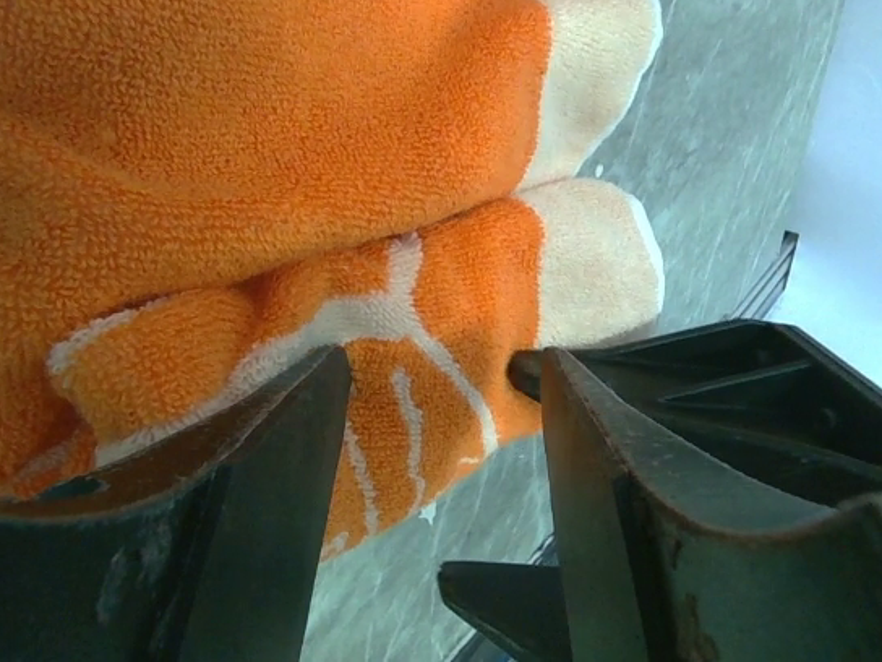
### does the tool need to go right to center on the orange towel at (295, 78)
no

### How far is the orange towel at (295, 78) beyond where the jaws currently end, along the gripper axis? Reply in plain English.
For the fingertips to be even with the orange towel at (295, 78), the arm must advance 0.035m.

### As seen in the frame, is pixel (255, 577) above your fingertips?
No.

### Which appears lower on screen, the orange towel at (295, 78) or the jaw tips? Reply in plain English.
The jaw tips are lower in the image.

